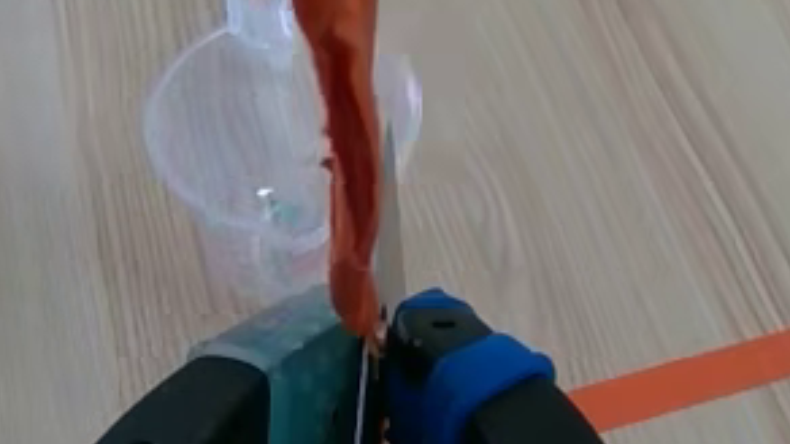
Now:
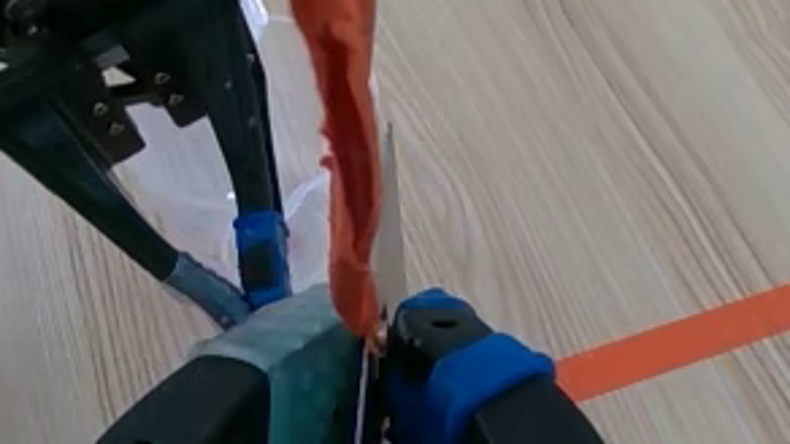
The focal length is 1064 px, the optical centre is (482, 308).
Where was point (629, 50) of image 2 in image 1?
[683, 48]
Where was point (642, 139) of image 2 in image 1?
[691, 147]
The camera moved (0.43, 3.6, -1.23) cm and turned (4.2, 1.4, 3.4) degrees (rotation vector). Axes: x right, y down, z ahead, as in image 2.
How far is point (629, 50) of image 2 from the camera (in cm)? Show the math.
Match in image 1: (683, 48)
Lens distortion: small
Corrected for the turn = (683, 48) rotated by (-4.2, -1.4, -3.4) degrees = (640, 120)
Parallax in y = 120 − 50 = 70 px
Pixels from centre = 120 − 308 = -188 px
Depth = (focal length × move down − pixels from centre × move ahead) ÷ parallax = (1064 × 3.6 − (-188) × (-1.23)) ÷ 70 = (3830.4 − 231.24) ÷ 70 = 3599.16 ÷ 70 = 51.4 cm
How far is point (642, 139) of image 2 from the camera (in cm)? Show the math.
Match in image 1: (691, 147)
Lens distortion: small
Corrected for the turn = (691, 147) rotated by (-4.2, -1.4, -3.4) degrees = (655, 215)
Parallax in y = 215 − 139 = 76 px
Pixels from centre = 215 − 308 = -93 px
Depth = (focal length × move down − pixels from centre × move ahead) ÷ parallax = (1064 × 3.6 − (-93) × (-1.23)) ÷ 76 = (3830.4 − 114.39) ÷ 76 = 3716.01 ÷ 76 = 48.9 cm
